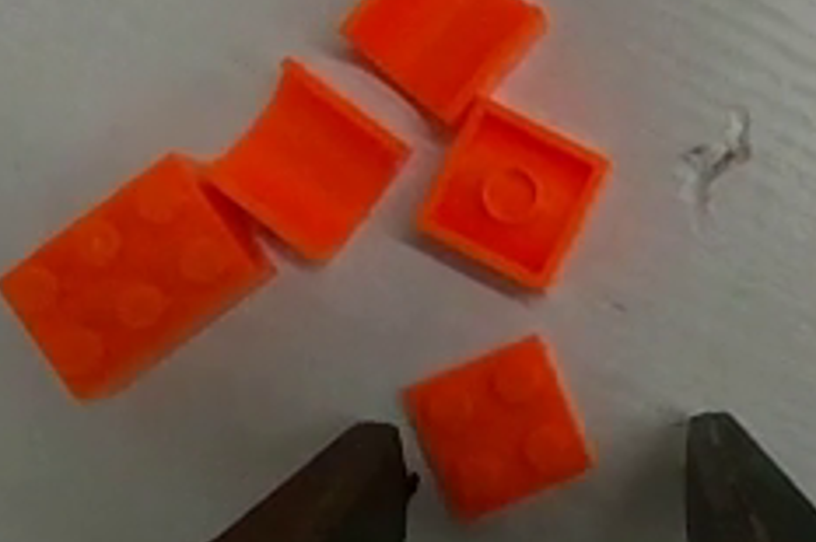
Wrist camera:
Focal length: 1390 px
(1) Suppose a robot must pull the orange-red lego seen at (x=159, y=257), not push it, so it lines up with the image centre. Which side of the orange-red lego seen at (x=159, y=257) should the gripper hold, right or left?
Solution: right
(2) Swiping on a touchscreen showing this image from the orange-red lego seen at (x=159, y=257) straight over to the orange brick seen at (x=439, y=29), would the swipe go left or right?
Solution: right
